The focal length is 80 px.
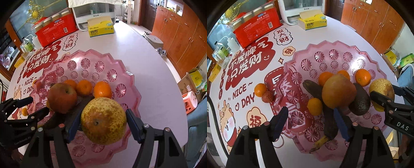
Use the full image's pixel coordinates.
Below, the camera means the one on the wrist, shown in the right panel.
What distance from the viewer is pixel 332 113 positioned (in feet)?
0.465

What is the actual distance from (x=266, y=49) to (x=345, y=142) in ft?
1.355

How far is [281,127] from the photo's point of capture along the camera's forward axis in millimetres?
84

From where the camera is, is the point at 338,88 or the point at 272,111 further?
the point at 272,111

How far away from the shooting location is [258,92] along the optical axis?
0.177 metres

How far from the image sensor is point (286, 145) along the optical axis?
15.3 cm

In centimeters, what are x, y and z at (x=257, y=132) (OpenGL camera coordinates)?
(-5.5, -4.8, -6.1)

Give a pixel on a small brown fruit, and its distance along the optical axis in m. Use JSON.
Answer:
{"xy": [267, 97], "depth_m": 0.176}

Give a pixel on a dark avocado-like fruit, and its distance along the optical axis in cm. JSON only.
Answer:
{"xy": [360, 102], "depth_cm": 13.5}

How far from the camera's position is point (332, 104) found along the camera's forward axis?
0.126 metres

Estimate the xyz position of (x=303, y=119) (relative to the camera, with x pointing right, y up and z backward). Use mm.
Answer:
(-13, -61, -144)

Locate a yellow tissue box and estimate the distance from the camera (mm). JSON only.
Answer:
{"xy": [311, 21], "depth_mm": 288}

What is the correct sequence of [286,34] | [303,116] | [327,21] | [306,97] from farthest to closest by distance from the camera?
1. [327,21]
2. [286,34]
3. [306,97]
4. [303,116]

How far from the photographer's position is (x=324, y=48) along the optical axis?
0.188 m

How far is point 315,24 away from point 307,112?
0.400 m

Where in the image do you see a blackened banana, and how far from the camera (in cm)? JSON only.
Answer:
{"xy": [329, 122], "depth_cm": 13.2}

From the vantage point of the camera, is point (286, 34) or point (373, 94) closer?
point (373, 94)

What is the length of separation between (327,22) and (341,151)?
1.950 ft

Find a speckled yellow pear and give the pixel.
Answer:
[380, 85]

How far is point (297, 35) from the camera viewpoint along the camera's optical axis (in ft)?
1.014

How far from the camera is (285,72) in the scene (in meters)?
0.151

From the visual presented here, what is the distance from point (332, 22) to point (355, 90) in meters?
0.500

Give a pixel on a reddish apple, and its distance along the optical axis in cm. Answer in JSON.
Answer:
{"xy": [338, 90], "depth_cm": 11.8}
